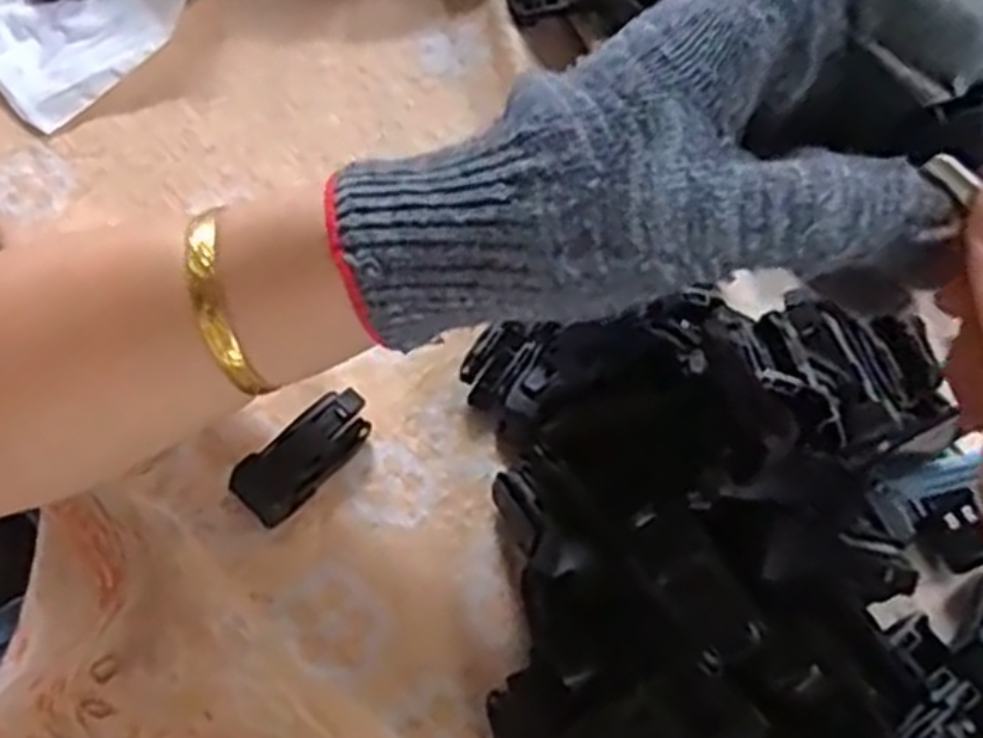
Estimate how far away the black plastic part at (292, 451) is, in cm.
32.9
